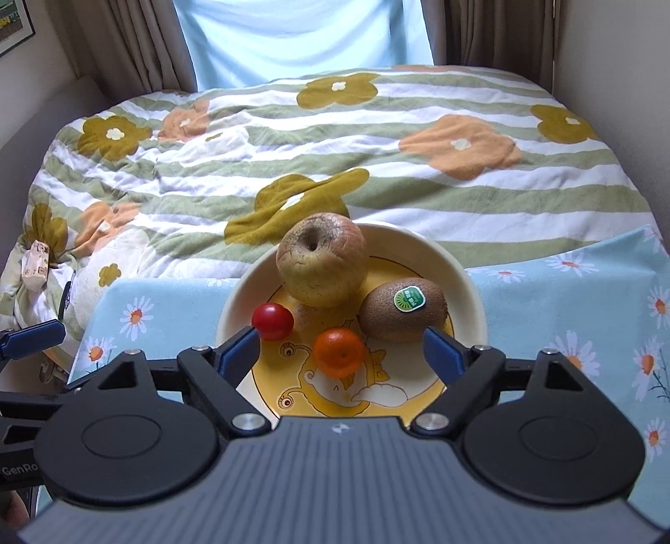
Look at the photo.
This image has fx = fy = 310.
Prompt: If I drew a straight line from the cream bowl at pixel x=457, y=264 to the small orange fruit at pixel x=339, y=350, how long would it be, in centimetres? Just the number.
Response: 11.0

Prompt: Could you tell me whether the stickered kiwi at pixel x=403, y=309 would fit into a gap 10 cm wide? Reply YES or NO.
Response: YES

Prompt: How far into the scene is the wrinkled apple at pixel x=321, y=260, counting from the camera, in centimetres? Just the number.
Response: 21.3

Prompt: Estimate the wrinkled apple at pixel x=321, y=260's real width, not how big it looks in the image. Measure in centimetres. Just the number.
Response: 6.8

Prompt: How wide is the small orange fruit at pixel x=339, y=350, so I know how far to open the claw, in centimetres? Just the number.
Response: 3.6

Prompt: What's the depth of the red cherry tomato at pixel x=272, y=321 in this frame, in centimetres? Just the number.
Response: 23.2

